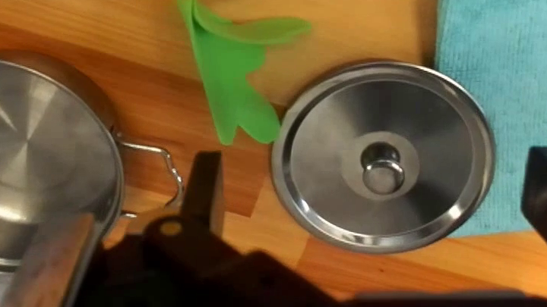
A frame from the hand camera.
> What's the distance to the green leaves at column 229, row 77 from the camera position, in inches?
Approx. 9 inches.
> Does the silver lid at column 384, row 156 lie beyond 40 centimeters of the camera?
No.
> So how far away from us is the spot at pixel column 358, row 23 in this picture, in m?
Approx. 0.23 meters.
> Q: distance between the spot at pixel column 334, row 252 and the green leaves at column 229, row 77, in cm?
Approx. 11 centimeters.
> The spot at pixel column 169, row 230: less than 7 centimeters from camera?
No.
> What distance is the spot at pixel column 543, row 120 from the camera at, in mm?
Approx. 243 millimeters.
